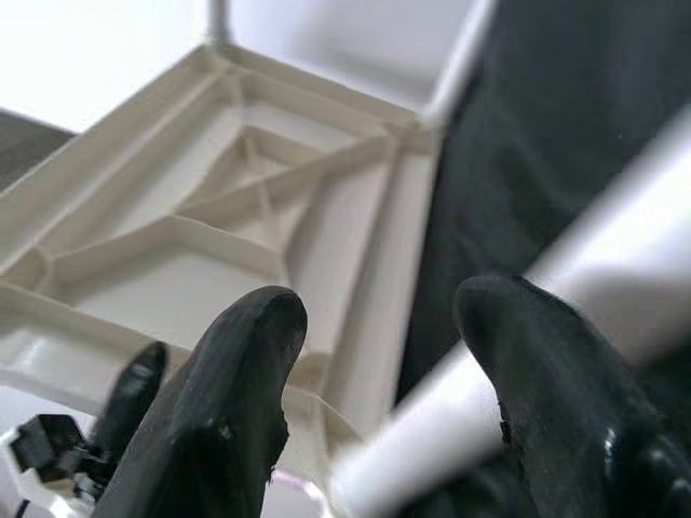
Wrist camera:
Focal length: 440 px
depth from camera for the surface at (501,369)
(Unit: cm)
8 centimeters.
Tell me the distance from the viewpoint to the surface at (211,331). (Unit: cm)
7 centimeters.
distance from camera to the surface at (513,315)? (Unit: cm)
8 centimeters.
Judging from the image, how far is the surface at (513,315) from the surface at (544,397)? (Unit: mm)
16 millimeters.
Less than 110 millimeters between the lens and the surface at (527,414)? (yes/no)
Yes.
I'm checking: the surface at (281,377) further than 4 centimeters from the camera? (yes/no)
Yes.
